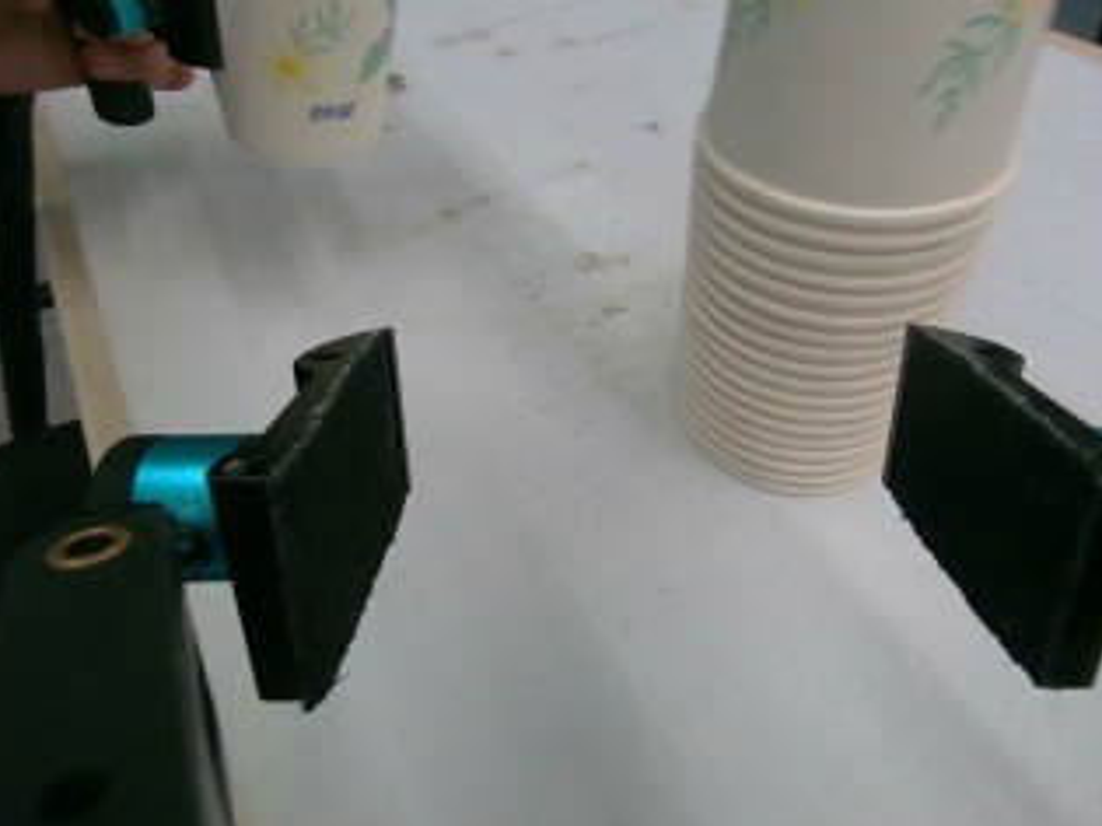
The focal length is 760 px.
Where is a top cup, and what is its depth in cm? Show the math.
Pixel: (869, 89)
Opposite edges: (708, 105), (1023, 105)
Span in pixels = 1023 - 708 = 315 px
Physical span ≈ 6.3 cm
Distance from the camera = focal length × physical span / span in pixels = 760 × 6.3 / 315 = 15.2 cm
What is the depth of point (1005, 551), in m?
0.086
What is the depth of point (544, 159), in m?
0.359
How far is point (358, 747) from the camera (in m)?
0.177
